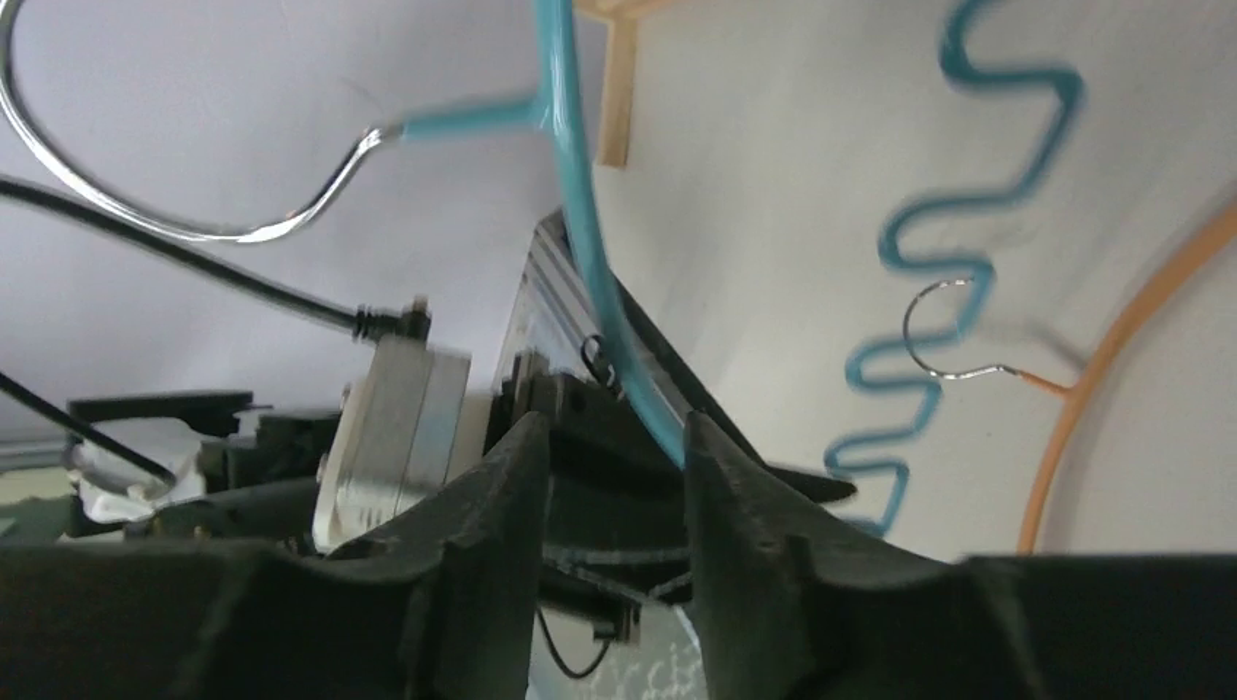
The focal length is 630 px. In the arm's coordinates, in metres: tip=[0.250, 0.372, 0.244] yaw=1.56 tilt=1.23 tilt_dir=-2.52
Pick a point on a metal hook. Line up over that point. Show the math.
Metal hook: pixel (1029, 378)
Going straight down, the gripper lands at: (1077, 381)
Error right in the image ≈ -0.020 m
Error up in the image ≈ 0.000 m
Image right, in the arm's axes = (cos(yaw), sin(yaw)) = (cos(1.56), sin(1.56)) = (0.011, 1.000)
Image up, in the arm's axes = (-sin(yaw), cos(yaw)) = (-1.000, 0.011)
Move = error right · image right + error up · image up = -0.020 · (0.011, 1.000) + 0.000 · (-1.000, 0.011) = (0.000, -0.020) m
Goal = tip + move = (0.250, 0.372) + (0.000, -0.020) = (0.250, 0.352) m
Length of the move = √(0.000² + (-0.020)²) = 0.02000 m
Already lined up (within 0.02 m)? 0.02000 ≥ 0.02, so no
